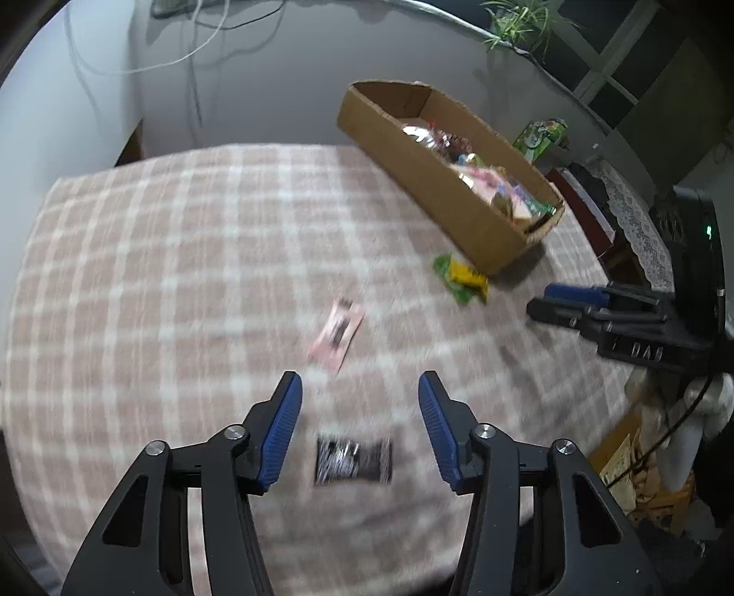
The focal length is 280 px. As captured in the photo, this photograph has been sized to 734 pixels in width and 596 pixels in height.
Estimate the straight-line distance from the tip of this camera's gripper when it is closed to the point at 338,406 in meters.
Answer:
0.049

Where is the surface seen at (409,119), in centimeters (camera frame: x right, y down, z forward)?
(7.0, -27.6, 35.1)

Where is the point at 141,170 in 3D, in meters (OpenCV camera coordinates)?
(-0.221, -0.134, 0.193)

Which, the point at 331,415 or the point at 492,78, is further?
the point at 492,78

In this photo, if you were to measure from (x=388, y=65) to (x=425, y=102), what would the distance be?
28.8cm

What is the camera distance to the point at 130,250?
0.165 m

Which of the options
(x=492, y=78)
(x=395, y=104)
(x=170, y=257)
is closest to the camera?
(x=170, y=257)

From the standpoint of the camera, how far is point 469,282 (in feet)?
0.750

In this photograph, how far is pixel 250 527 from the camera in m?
0.048

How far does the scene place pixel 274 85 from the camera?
1.535 feet

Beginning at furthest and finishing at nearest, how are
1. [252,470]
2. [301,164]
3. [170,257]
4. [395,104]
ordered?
1. [395,104]
2. [301,164]
3. [170,257]
4. [252,470]

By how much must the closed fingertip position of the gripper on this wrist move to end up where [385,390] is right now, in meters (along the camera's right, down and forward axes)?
(0.016, 0.022, 0.050)

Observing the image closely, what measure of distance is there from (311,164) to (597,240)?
86.2 cm

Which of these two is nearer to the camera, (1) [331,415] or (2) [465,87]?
(1) [331,415]

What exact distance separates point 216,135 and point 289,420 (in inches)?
28.26

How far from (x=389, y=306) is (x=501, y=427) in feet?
0.440

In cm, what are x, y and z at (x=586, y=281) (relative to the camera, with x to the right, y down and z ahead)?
(34.0, -3.5, 32.7)

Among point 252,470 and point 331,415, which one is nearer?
point 252,470

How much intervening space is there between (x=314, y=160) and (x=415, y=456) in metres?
0.276

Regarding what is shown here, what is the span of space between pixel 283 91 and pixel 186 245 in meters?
0.539

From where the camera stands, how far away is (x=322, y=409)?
16.4cm

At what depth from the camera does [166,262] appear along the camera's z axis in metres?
0.172

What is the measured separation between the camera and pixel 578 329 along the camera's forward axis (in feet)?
0.460

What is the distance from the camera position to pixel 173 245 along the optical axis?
178mm

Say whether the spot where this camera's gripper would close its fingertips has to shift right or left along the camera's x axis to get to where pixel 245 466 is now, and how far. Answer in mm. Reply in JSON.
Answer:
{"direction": "left", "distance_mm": 32}

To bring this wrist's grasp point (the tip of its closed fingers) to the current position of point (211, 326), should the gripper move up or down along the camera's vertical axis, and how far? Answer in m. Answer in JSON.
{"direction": "up", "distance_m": 0.021}

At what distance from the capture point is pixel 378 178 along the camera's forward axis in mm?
270
